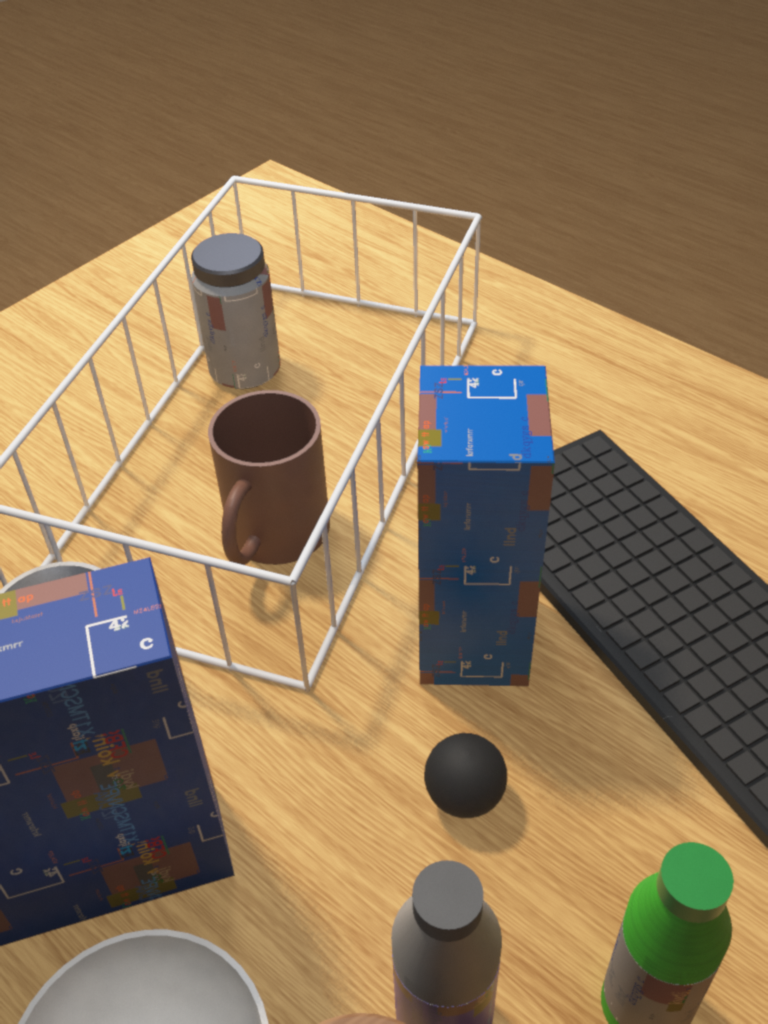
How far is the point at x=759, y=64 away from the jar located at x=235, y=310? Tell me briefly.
~111 inches
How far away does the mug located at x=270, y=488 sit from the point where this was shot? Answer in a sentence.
It's about 29 inches away.
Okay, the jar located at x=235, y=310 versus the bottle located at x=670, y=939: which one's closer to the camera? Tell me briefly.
Going with the bottle.
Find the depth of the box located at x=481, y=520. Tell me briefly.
Around 23 inches.
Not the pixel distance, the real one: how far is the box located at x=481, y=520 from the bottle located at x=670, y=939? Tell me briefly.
roughly 9 inches
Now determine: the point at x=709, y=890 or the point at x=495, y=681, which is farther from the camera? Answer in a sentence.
The more distant is the point at x=495, y=681.
